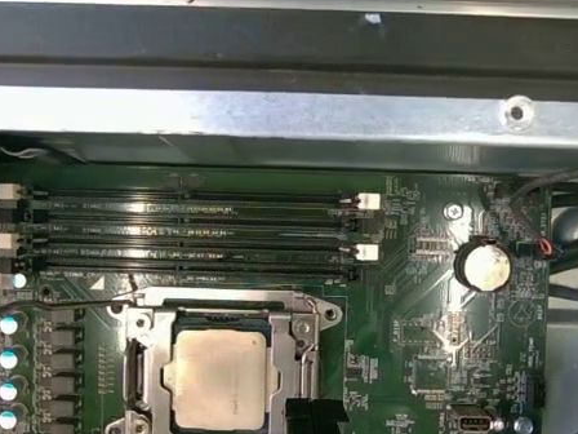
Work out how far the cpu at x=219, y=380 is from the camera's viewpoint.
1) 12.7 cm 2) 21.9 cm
2) 21.9 cm
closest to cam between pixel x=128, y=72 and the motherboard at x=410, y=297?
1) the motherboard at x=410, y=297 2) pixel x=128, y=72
2) pixel x=128, y=72
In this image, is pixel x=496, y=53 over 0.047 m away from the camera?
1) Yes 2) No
1) Yes
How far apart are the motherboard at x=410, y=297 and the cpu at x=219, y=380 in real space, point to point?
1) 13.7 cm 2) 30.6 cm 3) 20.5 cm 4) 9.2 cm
4) 9.2 cm
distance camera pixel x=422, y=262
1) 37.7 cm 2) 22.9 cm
2) 22.9 cm
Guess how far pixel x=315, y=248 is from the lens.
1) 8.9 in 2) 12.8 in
1) 8.9 in
